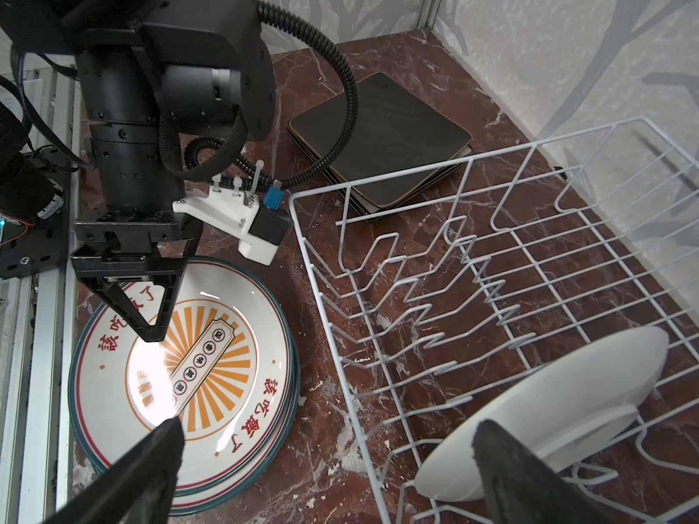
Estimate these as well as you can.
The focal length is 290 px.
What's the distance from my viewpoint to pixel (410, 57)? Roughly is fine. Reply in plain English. About 62 cm from the camera.
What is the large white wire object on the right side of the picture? It is a dish rack.
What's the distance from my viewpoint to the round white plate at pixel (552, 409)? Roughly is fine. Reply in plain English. Around 17 cm.
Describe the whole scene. A black robot arm reaches over a reddish-brown marbled surface, above a stack of decorated plates. Beside the stack is a white wire rack with a white dish standing in it, and some dark flat squares lie behind the rack. The walls at the back are pale with a grey branch pattern.
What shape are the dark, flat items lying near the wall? They are square with rounded corners.
